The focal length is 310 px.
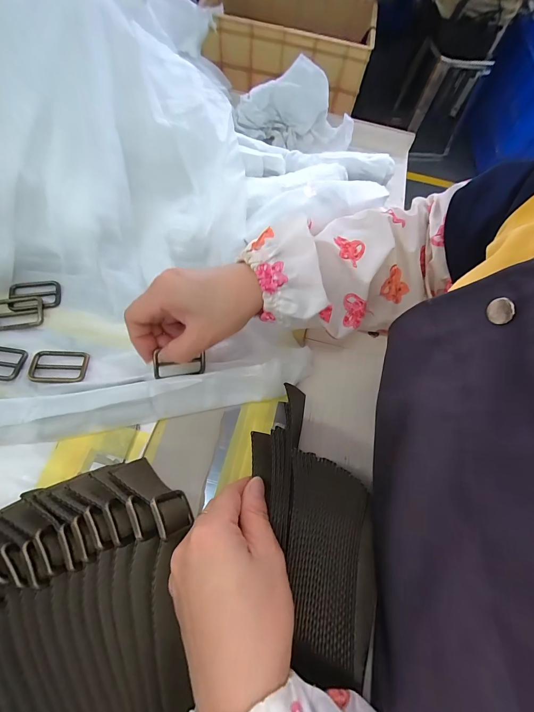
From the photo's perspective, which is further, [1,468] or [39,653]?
[1,468]

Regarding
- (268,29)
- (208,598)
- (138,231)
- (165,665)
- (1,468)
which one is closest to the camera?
(208,598)

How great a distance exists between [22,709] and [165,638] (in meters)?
0.074

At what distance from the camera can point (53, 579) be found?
18.6 centimetres

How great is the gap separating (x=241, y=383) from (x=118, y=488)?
116 mm

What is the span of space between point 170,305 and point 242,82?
1983 millimetres

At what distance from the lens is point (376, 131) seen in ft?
1.550

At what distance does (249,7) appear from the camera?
133.8 cm

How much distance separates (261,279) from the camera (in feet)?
0.723

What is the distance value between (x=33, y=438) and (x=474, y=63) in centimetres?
238.8

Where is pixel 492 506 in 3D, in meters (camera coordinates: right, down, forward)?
(0.086, 0.057, 0.118)

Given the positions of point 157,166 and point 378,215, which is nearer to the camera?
point 378,215

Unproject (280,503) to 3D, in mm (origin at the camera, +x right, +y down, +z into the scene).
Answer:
(10, 105, 221)

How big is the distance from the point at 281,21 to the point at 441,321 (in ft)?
6.275

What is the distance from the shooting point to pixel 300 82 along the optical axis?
0.412 meters

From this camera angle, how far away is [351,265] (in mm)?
247

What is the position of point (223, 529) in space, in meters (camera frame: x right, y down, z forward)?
(-0.024, 0.097, 0.173)

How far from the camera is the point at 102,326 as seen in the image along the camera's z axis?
0.287m

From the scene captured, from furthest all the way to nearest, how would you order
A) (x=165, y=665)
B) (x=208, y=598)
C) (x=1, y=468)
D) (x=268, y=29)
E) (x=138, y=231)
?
(x=268, y=29), (x=138, y=231), (x=1, y=468), (x=165, y=665), (x=208, y=598)

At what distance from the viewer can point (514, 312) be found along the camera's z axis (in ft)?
0.462

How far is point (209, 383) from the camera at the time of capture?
26.0 cm

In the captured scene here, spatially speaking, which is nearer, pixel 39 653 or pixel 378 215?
pixel 39 653

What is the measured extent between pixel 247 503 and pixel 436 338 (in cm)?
15.5
